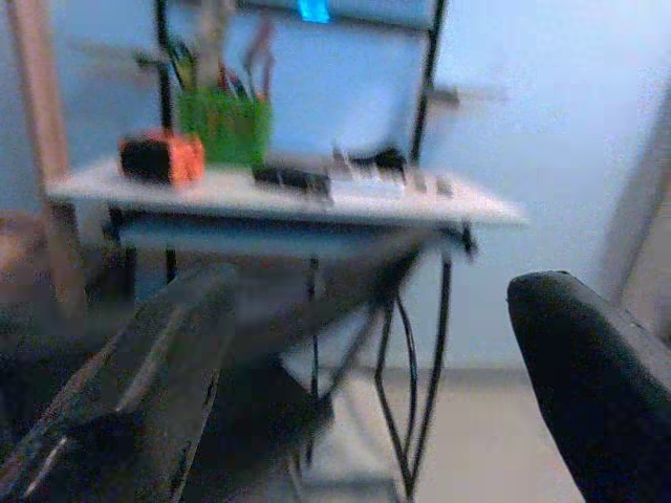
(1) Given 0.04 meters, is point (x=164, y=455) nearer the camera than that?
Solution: No
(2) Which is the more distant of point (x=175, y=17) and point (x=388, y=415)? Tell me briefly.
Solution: Point (x=388, y=415), I'd say.
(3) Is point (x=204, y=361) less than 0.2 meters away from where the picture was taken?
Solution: Yes
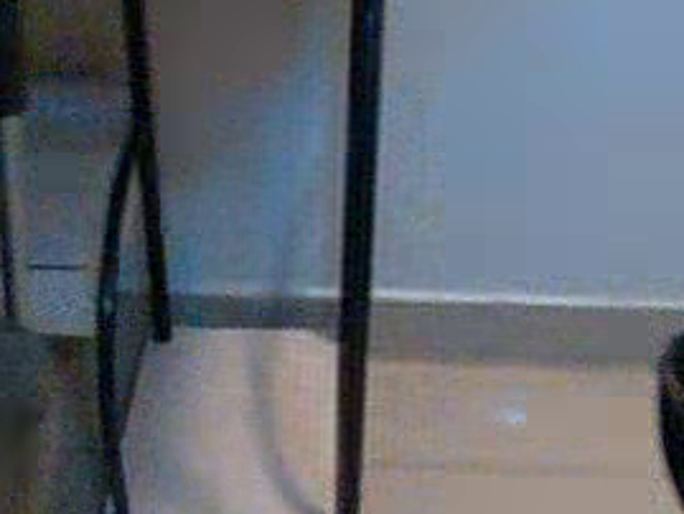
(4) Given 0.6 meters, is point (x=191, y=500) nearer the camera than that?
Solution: No
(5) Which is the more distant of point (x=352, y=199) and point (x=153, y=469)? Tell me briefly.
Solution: Point (x=153, y=469), I'd say.
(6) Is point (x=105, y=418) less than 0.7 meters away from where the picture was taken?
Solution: No
